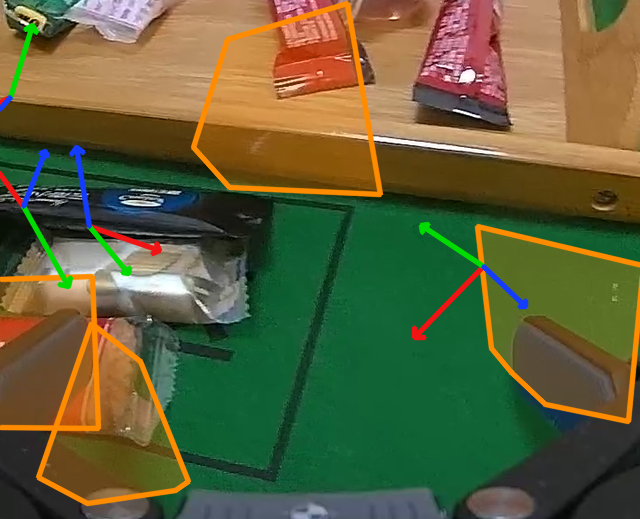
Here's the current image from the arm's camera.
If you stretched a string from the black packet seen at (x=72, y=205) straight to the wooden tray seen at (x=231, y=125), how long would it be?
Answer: about 2.3in
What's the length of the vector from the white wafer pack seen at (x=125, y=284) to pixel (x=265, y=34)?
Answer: about 5.6in
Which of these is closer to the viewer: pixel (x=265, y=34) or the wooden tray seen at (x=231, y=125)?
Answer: the wooden tray seen at (x=231, y=125)
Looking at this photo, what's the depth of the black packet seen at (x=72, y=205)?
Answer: about 7.8in
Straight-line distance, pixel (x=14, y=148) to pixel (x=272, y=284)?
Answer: about 5.3in
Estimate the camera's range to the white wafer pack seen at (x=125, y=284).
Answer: about 7.3in
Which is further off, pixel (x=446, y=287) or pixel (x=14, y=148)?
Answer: pixel (x=14, y=148)
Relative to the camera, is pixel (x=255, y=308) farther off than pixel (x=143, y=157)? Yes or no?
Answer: no
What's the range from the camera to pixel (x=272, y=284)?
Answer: about 7.9in
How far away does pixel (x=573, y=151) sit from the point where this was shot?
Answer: about 7.3in
